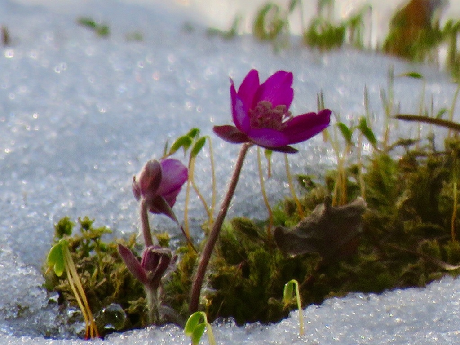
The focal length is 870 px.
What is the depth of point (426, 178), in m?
0.226
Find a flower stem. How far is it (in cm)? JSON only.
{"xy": [216, 232], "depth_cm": 18.6}
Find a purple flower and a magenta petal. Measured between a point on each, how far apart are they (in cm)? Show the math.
Purple flower: at (269, 114), depth ≈ 18.7 cm
Magenta petal: at (306, 126), depth ≈ 18.4 cm
Gap across the image ≈ 0.8 cm
Depth gap = 18.7 - 18.4 = 0.3 cm
Straight-line distance = √(gap across the image² + depth gap²) = √(0.8² + 0.3²) = 0.9 cm
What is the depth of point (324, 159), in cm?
26.4
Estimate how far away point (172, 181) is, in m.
0.193
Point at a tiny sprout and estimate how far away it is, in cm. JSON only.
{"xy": [68, 265], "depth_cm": 18.9}
